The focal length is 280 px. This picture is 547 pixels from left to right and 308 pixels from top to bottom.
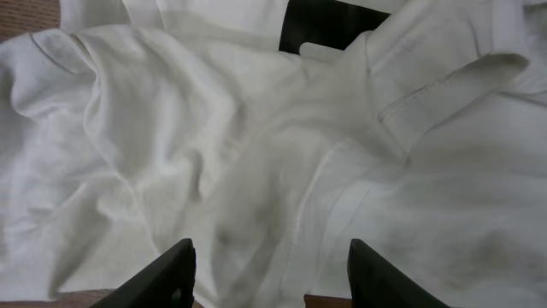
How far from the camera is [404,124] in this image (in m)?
0.13

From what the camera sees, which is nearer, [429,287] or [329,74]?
[329,74]

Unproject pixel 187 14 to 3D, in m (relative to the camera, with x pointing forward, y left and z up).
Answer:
(0.135, 0.042, 0.069)

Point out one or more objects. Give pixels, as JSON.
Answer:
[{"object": "white cloth", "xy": [255, 154]}]

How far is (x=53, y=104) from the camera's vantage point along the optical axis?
12.3 centimetres

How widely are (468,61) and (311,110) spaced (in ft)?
0.23

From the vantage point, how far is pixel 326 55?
0.14 metres

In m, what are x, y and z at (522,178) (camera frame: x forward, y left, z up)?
(0.145, -0.131, -0.012)

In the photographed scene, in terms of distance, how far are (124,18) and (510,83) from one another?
18.8 cm

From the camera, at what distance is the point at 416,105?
0.13 meters

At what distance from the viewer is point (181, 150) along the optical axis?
0.14 m

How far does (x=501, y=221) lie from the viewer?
0.483ft

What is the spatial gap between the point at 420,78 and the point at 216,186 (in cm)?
10.7

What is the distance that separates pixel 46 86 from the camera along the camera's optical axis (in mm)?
117

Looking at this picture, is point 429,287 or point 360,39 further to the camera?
point 429,287

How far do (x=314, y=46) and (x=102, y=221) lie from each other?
0.14 meters

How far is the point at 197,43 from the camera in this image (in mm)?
132
